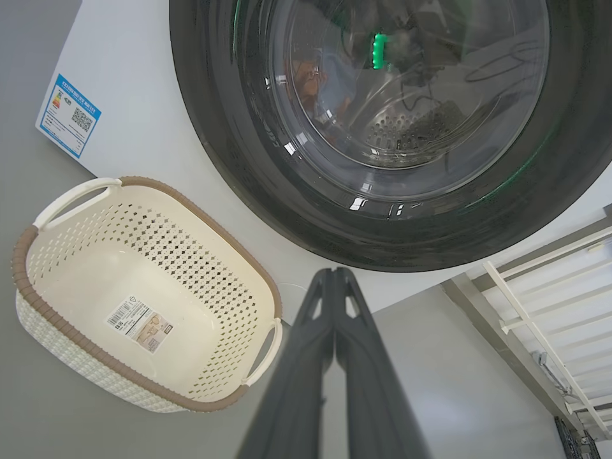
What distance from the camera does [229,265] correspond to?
1.636 feet

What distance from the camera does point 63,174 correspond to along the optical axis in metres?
0.497

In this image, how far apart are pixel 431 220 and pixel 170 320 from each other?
0.408 m

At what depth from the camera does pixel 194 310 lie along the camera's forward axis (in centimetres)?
53.1

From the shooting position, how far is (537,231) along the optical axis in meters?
0.326

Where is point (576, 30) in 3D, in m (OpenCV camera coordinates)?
(0.234, -0.174, 0.233)

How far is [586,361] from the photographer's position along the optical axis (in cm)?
138.5

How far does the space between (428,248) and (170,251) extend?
0.384 metres

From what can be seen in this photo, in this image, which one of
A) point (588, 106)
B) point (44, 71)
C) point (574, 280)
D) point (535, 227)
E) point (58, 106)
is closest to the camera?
point (588, 106)

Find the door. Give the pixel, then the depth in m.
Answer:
(235, 160), 0.379 m

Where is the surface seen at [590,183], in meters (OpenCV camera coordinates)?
(0.292, -0.047, 0.284)

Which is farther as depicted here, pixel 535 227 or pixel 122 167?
pixel 122 167

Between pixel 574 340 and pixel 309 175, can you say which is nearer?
pixel 309 175

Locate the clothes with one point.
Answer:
(318,83)

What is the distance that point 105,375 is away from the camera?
33.8 cm

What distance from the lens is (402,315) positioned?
1.015 m

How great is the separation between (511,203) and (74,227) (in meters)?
0.503

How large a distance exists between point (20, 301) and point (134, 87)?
10.30 inches

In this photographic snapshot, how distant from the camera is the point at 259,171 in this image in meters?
0.382

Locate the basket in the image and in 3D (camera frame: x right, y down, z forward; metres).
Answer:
(190, 254), at (-0.177, 0.039, 0.505)
